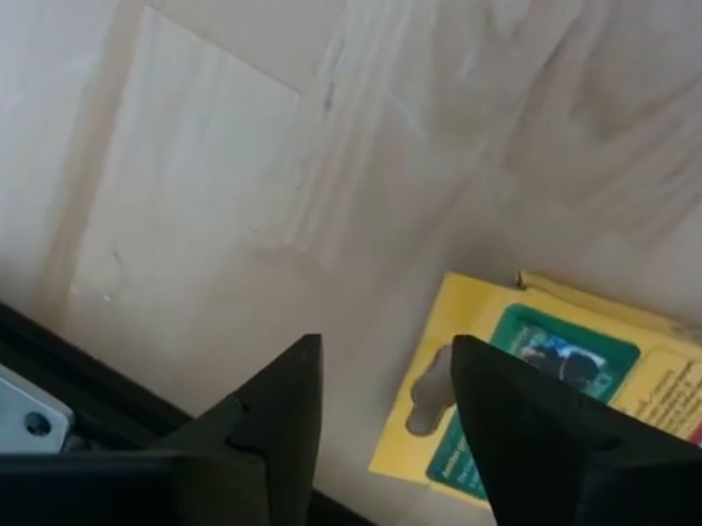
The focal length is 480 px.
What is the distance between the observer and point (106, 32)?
126 millimetres

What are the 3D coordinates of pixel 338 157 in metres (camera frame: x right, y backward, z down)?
(-0.003, -0.124, -0.028)

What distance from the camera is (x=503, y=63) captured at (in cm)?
10.6

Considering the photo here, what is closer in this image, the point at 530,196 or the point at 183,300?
the point at 530,196

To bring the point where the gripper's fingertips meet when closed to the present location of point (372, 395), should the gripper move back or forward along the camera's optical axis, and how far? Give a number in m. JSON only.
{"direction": "forward", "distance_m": 0.046}

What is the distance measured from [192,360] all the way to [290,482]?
4.25 inches

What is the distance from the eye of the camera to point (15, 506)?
35 mm

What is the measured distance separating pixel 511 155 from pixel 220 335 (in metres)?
0.11

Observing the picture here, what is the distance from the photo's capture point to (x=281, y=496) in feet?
0.22

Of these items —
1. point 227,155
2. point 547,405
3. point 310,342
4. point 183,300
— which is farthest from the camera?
point 183,300

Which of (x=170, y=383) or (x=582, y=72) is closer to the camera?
(x=582, y=72)

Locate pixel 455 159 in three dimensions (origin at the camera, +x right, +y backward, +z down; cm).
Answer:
(2.6, -11.7, -2.5)

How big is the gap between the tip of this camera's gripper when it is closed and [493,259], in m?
0.04

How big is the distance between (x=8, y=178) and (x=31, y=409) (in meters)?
0.08

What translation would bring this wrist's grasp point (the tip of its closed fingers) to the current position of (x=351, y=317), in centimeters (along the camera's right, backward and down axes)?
(-0.8, -3.5, -0.3)

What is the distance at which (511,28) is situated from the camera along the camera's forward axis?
0.336 ft

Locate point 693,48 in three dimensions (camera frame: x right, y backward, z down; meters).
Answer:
(0.069, -0.096, -0.043)

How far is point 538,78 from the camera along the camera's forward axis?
105 millimetres

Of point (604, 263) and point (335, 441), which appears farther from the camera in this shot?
point (335, 441)

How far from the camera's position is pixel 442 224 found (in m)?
0.12

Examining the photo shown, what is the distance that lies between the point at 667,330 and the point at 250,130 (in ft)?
0.39

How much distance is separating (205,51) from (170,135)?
26 millimetres

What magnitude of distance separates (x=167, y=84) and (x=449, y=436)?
12.8 cm

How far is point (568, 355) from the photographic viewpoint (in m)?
0.12

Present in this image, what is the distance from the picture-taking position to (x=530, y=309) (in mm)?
118

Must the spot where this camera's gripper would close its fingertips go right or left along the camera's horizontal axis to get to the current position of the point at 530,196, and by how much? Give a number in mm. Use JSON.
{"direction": "right", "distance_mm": 35}

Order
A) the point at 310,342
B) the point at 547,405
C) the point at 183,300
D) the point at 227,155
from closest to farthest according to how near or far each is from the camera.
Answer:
the point at 547,405, the point at 310,342, the point at 227,155, the point at 183,300
